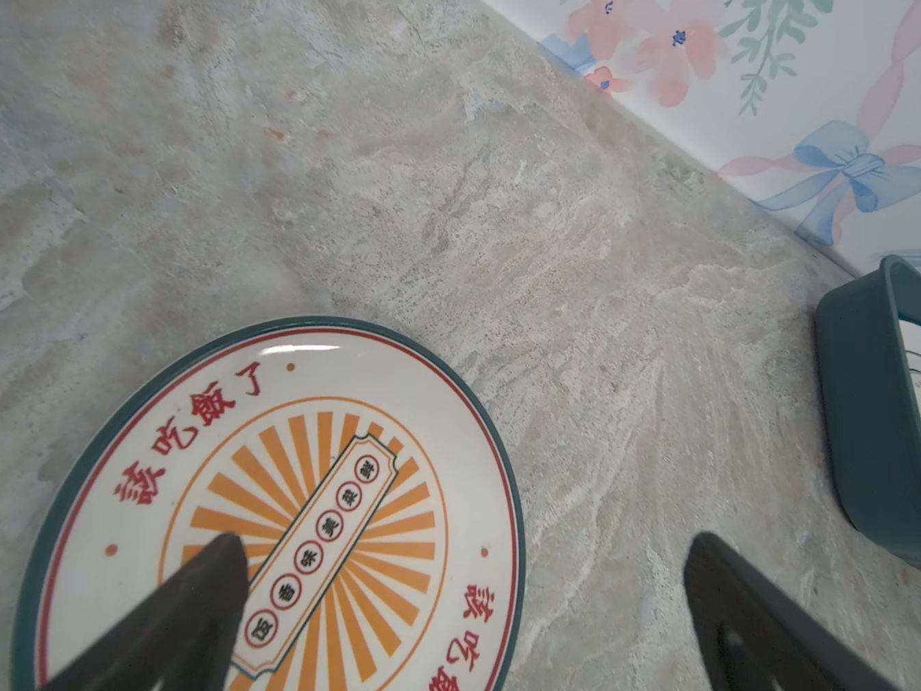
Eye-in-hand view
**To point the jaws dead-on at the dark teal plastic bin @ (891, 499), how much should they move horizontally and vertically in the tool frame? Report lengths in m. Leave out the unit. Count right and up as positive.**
(+0.303, -0.189)

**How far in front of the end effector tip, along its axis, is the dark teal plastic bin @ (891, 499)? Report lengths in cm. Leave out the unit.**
17.0

